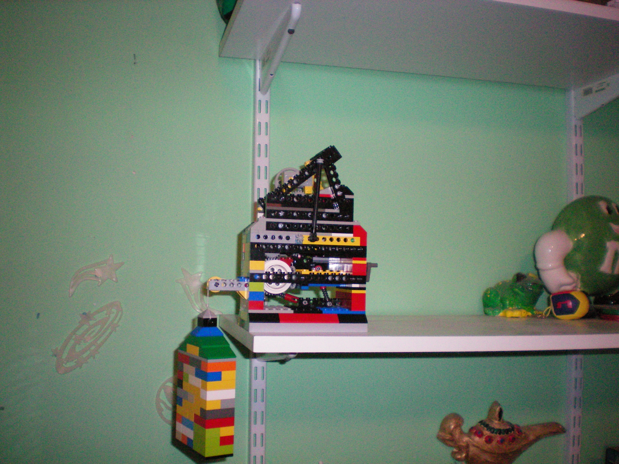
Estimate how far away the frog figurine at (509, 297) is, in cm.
101.6
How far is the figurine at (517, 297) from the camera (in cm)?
101.6
